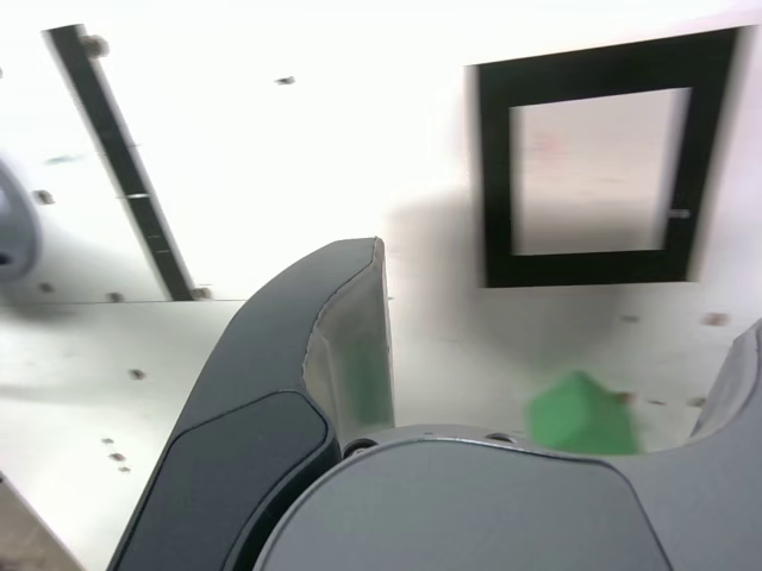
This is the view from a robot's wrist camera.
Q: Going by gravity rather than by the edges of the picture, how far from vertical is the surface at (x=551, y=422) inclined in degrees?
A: 2°
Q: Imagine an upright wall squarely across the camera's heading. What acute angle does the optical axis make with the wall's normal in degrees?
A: 56°
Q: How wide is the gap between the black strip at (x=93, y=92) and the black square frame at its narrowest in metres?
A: 0.172 m
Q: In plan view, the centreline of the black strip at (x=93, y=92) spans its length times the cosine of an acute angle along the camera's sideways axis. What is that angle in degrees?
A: 80°
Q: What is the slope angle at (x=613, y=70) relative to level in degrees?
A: 0°
